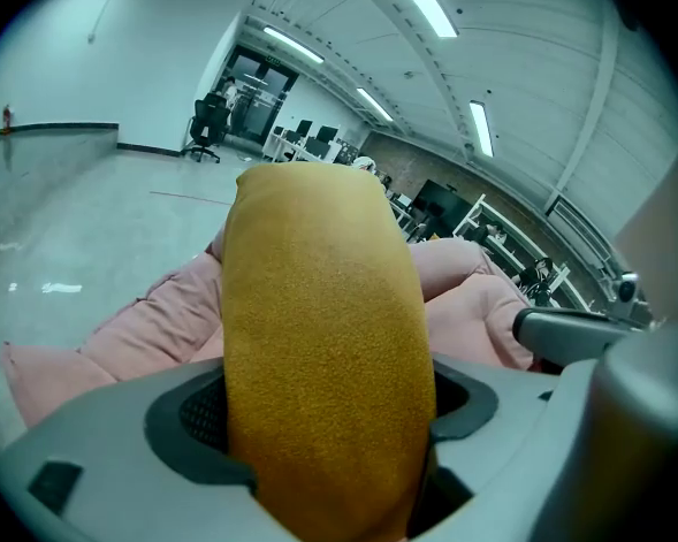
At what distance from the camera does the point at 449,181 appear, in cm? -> 346.0 cm
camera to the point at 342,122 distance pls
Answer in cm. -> 427.6 cm
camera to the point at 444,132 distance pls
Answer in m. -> 2.919 m
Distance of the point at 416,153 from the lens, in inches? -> 152.9 in
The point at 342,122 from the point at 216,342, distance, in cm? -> 610.1 cm
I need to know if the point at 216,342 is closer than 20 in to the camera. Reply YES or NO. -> YES
